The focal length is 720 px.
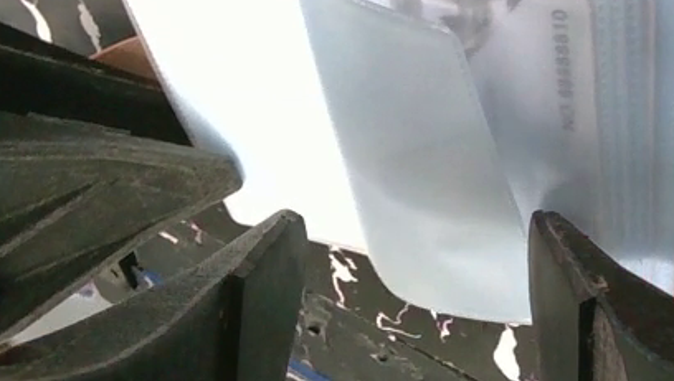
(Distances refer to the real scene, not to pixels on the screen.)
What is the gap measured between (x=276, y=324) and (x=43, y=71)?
109 millimetres

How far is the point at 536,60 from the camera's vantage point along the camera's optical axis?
4.91 inches

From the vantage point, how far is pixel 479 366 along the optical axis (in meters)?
0.23

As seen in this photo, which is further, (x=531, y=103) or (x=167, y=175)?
(x=167, y=175)

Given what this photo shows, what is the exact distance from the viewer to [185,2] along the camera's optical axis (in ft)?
0.57

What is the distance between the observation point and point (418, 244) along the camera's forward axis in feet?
0.55

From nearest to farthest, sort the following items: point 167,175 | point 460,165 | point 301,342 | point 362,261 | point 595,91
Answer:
point 595,91 → point 460,165 → point 167,175 → point 362,261 → point 301,342

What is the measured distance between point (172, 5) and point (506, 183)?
92 millimetres

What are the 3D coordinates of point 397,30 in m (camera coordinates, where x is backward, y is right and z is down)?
(-0.134, 0.012, -0.030)

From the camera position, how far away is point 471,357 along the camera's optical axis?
0.23 m

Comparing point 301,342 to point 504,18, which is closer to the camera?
point 504,18

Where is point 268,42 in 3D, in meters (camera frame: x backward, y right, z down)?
(-0.171, -0.016, -0.035)

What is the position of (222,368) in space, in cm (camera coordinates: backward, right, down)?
(-9.8, -1.4, 2.3)

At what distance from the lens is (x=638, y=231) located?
14.1cm

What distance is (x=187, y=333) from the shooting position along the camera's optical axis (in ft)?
0.29

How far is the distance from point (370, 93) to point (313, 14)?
20 millimetres

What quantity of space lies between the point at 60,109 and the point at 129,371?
0.479 feet

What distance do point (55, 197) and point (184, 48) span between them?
47 mm

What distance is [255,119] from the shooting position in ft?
0.63

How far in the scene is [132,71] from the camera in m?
0.21

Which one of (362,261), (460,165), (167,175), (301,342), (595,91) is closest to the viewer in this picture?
(595,91)

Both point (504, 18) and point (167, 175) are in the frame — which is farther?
point (167, 175)
